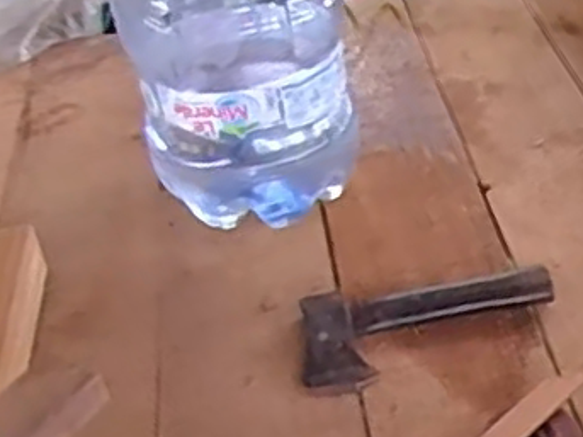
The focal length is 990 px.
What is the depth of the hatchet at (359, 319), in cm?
99.7
